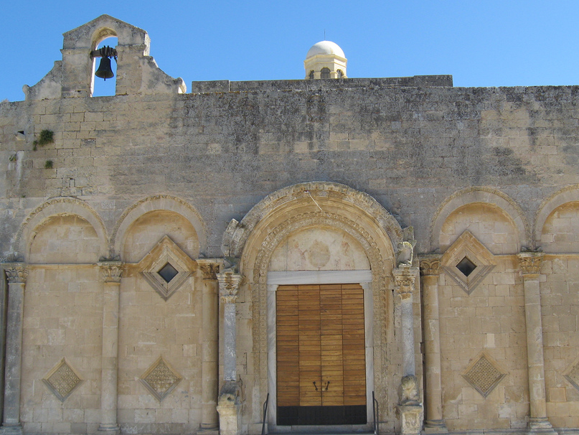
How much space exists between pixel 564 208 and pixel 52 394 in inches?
428

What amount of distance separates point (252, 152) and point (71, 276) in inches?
176

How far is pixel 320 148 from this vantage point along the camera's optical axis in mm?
12429

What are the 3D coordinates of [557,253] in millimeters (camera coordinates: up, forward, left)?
(-715, 11994, -5292)

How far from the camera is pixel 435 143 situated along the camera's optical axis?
40.5 ft

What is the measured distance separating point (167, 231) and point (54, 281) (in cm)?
251

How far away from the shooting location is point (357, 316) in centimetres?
1207

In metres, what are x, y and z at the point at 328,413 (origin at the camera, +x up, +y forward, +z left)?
(-3.79, 11.74, -0.76)

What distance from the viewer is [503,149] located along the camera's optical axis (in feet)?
40.3

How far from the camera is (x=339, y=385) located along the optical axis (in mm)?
11822

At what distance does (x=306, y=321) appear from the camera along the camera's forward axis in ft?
39.8

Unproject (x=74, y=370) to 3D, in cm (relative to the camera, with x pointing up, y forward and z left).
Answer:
(-303, 1229, 427)

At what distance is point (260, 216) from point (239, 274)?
1182mm

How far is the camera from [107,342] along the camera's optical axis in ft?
39.7

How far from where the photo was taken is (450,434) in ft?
37.0

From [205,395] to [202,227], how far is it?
3289 millimetres

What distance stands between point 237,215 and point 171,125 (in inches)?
93.7

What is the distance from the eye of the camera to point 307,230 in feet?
41.0
